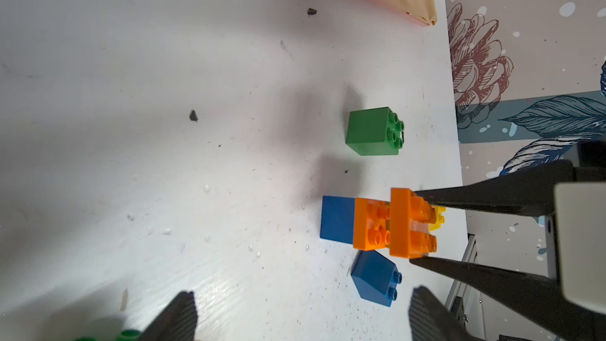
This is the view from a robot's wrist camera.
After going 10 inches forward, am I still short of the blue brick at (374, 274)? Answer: no
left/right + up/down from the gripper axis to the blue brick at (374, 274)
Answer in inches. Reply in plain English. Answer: In the gripper's own frame, pointing the fingers straight at the blue brick at (374, 274) calls for a shift of 2.7 inches right and 5.3 inches down.
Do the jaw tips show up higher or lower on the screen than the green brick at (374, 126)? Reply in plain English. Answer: The jaw tips are lower in the image.
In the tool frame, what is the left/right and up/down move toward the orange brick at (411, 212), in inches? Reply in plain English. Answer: It's 2.7 inches right and 1.2 inches down in the gripper's frame.
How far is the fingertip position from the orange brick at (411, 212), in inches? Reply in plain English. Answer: The gap is 4.2 inches.
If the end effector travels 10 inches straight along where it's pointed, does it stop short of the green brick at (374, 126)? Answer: no
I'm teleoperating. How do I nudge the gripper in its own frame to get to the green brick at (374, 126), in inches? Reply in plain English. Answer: Measured from the fingertips in the gripper frame, the green brick at (374, 126) lies 2.6 inches right, 0.8 inches down and 6.8 inches forward.
